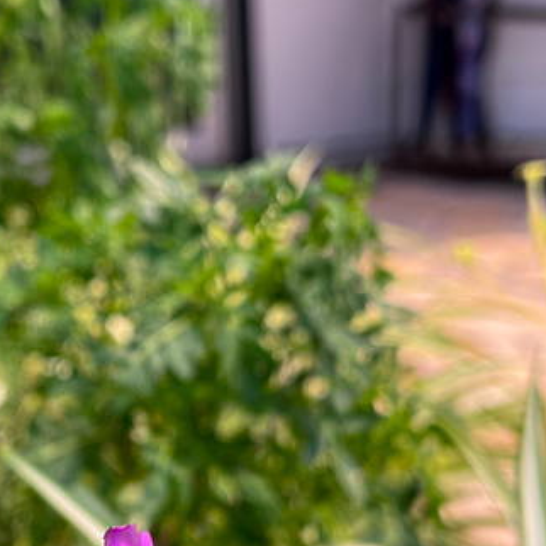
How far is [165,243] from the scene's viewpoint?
2.94 feet

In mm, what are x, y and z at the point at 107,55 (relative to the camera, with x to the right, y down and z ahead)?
(-202, -264, 1270)

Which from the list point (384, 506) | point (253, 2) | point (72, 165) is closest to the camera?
point (384, 506)

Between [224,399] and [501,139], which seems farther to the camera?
[501,139]

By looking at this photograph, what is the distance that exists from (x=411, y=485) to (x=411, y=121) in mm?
4372

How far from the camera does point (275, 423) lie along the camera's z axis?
0.99m

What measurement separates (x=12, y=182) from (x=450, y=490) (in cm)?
68

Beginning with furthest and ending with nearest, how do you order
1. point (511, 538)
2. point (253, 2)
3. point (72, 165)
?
point (253, 2), point (511, 538), point (72, 165)

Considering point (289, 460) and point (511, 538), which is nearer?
point (289, 460)

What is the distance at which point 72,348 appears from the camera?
0.97m

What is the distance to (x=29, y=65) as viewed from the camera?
141cm

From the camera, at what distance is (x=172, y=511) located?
36.4 inches

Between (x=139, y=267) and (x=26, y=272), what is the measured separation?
104 millimetres

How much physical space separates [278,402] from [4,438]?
41cm

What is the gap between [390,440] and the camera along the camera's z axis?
925 mm

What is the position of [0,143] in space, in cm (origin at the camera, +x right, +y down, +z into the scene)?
(-35, -16, 131)

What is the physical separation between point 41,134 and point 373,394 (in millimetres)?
579

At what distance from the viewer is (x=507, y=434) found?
195cm

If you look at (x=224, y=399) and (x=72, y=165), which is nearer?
(x=224, y=399)

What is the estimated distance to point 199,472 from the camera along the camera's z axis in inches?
37.3

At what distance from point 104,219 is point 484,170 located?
3699 millimetres

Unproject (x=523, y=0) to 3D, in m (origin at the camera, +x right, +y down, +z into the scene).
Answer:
(1.11, -1.20, 4.67)

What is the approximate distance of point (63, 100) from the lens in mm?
1379
